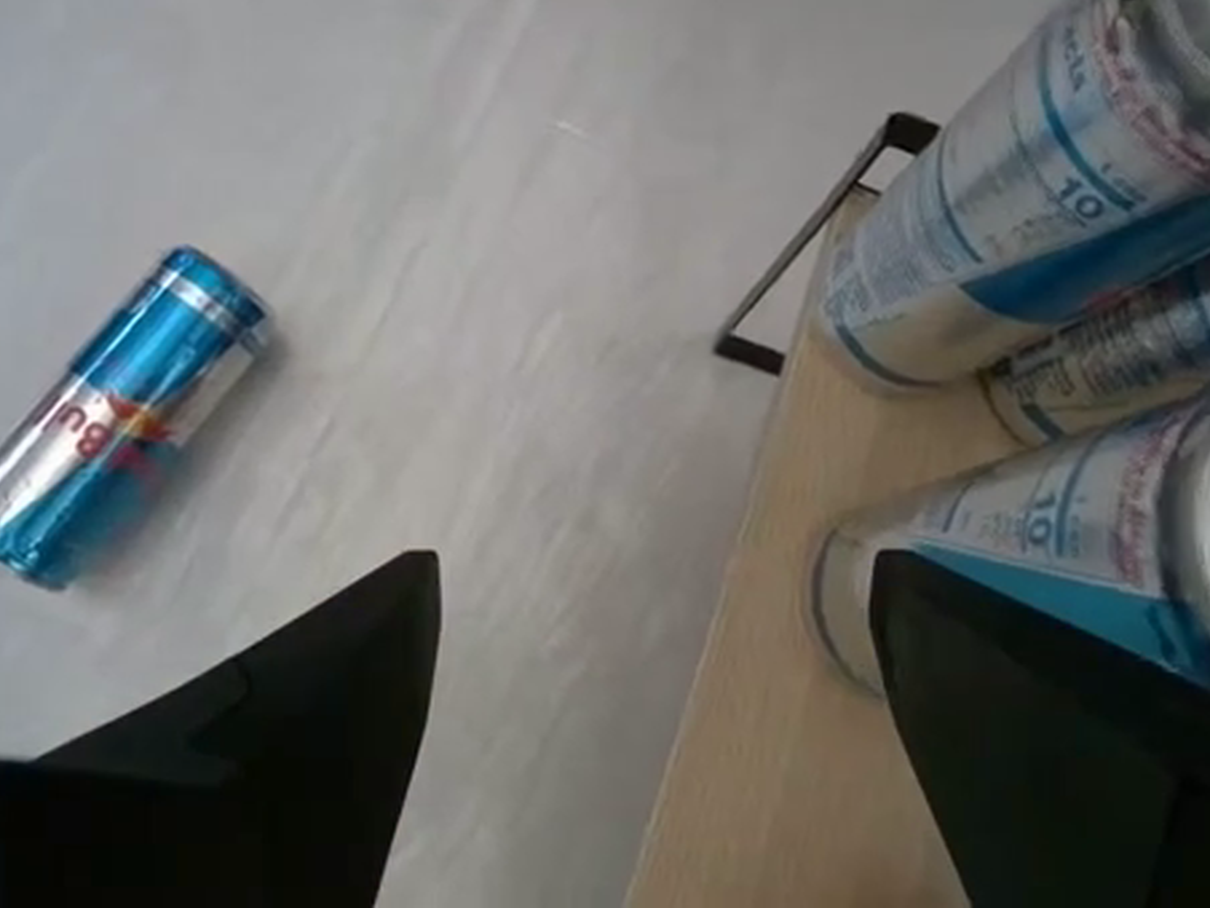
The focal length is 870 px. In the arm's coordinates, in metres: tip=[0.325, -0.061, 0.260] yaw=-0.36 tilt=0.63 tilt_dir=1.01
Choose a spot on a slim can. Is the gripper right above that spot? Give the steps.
Slim can: at (1200, 531)
Where the gripper would land: (508, 644)
Offset right in the picture ≈ 0.070 m
Offset up in the picture ≈ 0.006 m
Picture right, in the arm's axes = (cos(yaw), sin(yaw)) = (cos(-0.36), sin(-0.36)) = (0.936, -0.352)
Picture up, in the arm's axes = (-sin(yaw), cos(yaw)) = (0.352, 0.936)
Move = offset right × picture right + offset up × picture up = 0.070 × (0.936, -0.352) + 0.006 × (0.352, 0.936) = (0.068, -0.019) m
Target = tip + move = (0.325, -0.061) + (0.068, -0.019) = (0.393, -0.080) m
Distance to move = √(0.068² + (-0.019)²) = 0.071 m
Lined up (within 0.02 m)? 0.071 ≥ 0.02, so no
